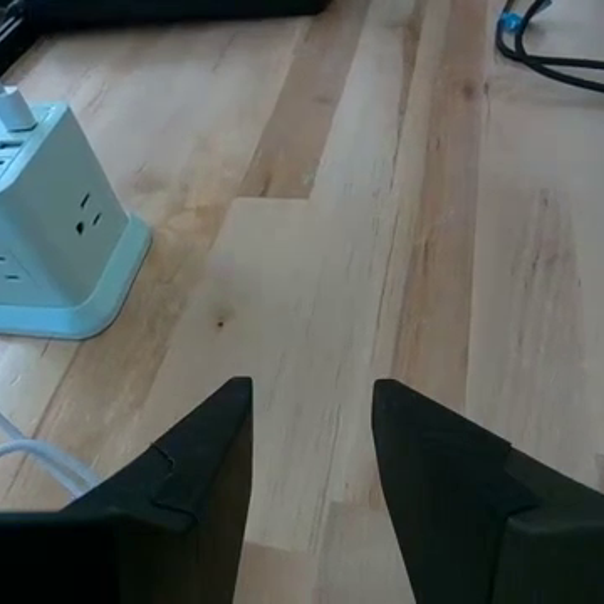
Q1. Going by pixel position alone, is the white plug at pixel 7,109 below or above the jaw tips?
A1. The white plug at pixel 7,109 appears above the jaw tips in the picture.

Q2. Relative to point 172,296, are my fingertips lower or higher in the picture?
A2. In the picture, the fingertips appear lower than point 172,296.

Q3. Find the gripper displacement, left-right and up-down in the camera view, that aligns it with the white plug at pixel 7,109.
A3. I'd say 11.9 cm to the left and 5.6 cm up.

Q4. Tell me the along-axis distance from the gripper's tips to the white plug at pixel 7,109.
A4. That'd be 14.5 cm.

